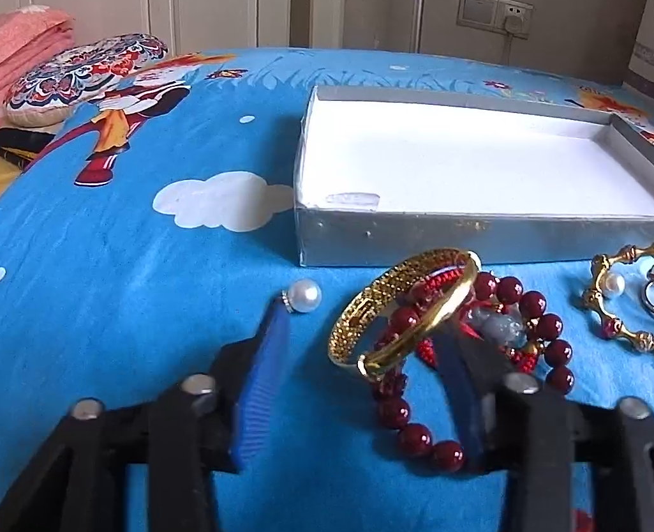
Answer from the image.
Which is nearer to the camera, would you say: the blue cartoon cloth at (107,278) or the patterned pillow at (88,77)?
[1] the patterned pillow
[2] the blue cartoon cloth
2

camera distance: the silver tray at (509,235) less than the spot at pixel (270,372)?
[1] Yes
[2] No
2

The spot at pixel (324,352) or the spot at pixel (480,524): which one is farther away from the camera?
[1] the spot at pixel (324,352)
[2] the spot at pixel (480,524)
1

